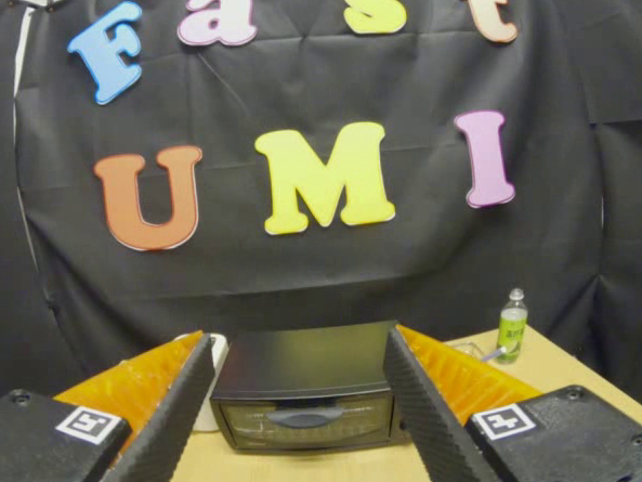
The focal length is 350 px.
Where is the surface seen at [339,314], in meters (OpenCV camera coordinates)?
(0.051, 0.229, 0.939)

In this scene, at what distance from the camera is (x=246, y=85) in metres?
0.883

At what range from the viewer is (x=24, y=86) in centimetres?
74.8

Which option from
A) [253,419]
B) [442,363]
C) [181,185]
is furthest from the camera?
[181,185]

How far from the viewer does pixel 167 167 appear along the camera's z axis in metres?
0.883

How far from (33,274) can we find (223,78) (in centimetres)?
87.4

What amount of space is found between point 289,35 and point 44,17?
0.961 metres

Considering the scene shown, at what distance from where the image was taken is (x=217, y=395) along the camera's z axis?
1.484 ft

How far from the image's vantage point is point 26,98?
75.6 cm

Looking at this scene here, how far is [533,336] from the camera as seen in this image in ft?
2.602

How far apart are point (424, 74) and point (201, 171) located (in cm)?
73.3

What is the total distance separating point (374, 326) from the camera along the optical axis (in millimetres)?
646

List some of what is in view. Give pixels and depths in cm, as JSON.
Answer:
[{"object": "bottle", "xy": [513, 325], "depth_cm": 65.8}, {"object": "toaster oven", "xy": [306, 395], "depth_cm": 45.4}]

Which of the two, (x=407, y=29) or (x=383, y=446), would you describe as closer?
(x=383, y=446)

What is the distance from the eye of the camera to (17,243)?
0.747 metres

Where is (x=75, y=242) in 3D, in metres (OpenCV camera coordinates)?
(-0.697, 0.021, 0.840)

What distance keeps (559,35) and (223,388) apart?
1.535 m

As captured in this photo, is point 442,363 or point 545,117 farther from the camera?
point 545,117
